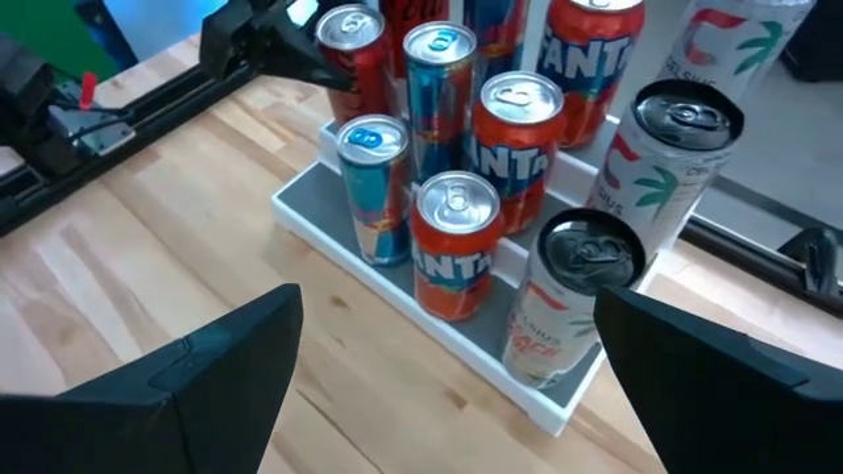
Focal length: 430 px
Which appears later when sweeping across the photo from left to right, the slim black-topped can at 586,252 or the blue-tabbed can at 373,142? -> The slim black-topped can
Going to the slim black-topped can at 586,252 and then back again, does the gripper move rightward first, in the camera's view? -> Yes
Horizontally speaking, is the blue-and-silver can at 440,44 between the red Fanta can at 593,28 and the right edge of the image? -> No
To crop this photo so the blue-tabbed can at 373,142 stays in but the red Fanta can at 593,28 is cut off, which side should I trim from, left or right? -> Right
